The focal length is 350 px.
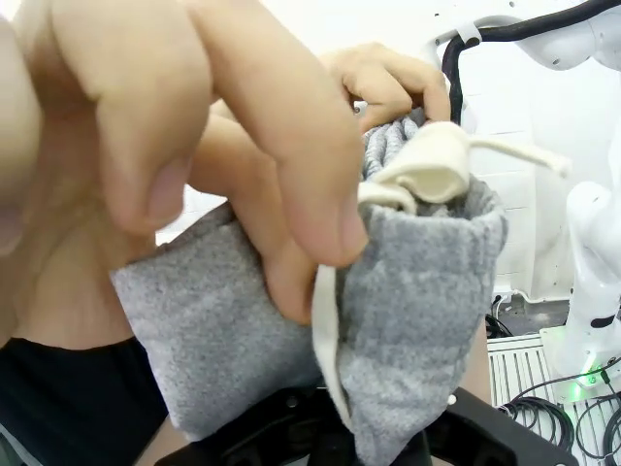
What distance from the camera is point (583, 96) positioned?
1180mm

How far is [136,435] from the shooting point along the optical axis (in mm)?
535

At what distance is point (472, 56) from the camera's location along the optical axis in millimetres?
1321

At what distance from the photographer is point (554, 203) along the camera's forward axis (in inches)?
58.18

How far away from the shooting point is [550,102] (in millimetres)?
1267

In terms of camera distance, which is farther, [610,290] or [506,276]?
[506,276]

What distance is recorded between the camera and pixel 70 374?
44.6 cm

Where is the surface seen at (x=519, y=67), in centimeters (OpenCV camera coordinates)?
(95.1, -76.9, 125.5)

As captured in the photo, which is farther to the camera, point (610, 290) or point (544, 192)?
point (544, 192)

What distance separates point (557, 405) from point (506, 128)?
1.302 m

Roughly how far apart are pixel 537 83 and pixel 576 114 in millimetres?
253

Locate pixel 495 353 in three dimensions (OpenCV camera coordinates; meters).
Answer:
(0.447, 0.279, 0.731)

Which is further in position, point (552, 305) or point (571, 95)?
point (552, 305)

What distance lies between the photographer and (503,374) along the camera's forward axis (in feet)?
2.189

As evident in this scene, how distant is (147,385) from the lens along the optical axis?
0.605 metres

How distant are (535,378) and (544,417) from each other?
115 mm

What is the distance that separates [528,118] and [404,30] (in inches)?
28.03
